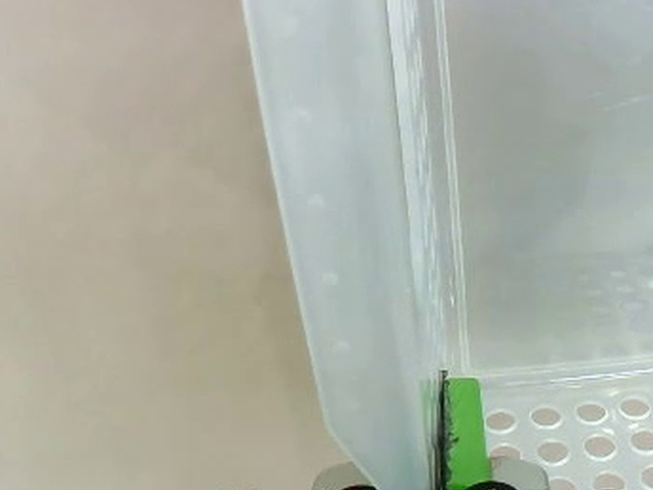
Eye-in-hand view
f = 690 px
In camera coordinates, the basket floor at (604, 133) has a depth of 0.17 m.
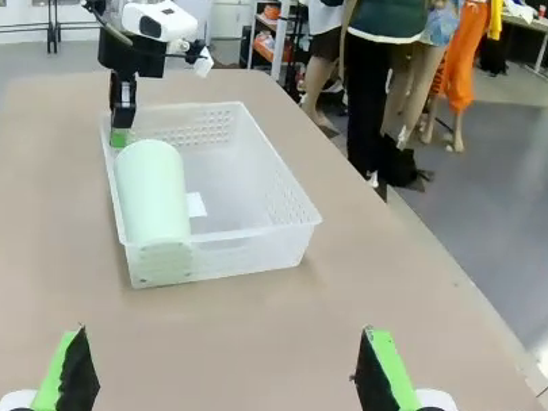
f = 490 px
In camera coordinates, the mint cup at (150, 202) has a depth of 0.50 m.
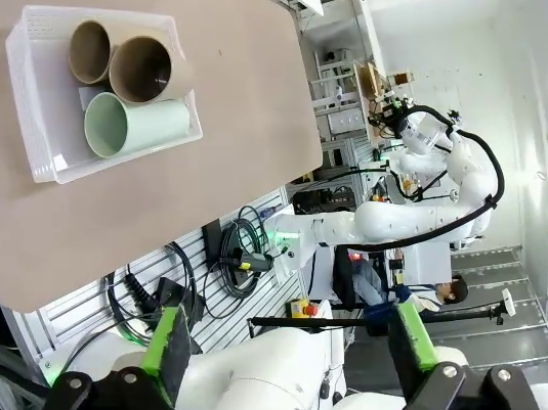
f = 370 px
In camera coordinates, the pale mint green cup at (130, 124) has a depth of 0.43 m.
